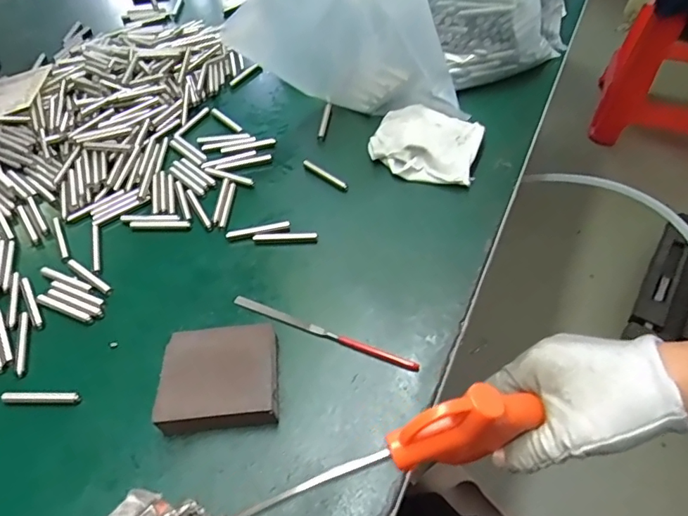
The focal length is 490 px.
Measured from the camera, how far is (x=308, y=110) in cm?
57.6

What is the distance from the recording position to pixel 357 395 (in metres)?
0.357

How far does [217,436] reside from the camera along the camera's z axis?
347mm

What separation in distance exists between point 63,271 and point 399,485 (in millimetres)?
343

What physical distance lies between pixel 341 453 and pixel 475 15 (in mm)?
449

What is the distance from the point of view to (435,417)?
24.7cm

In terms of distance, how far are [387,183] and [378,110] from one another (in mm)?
117

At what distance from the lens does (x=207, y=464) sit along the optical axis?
1.099 ft

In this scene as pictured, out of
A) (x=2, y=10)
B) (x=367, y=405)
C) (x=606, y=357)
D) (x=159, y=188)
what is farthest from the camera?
(x=2, y=10)

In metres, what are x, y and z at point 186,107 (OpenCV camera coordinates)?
(-0.185, -0.176, 0.579)

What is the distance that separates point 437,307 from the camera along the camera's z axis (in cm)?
40.0

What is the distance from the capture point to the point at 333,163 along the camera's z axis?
51.6cm

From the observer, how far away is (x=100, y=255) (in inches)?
17.77

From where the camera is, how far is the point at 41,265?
44.8cm

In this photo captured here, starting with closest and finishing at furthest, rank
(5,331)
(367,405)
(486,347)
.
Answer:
1. (367,405)
2. (5,331)
3. (486,347)

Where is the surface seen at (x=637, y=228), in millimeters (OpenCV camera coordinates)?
(672, -67, 1128)

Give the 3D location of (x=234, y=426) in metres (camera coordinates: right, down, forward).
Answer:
(-0.078, 0.120, 0.350)

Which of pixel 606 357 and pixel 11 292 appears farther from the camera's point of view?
pixel 11 292

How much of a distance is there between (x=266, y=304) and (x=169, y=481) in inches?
5.86

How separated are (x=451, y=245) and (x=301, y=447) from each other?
0.224 meters

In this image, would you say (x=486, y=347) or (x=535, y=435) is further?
(x=486, y=347)

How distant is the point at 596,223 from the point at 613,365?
42.17 inches

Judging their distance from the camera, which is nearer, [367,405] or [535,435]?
[535,435]
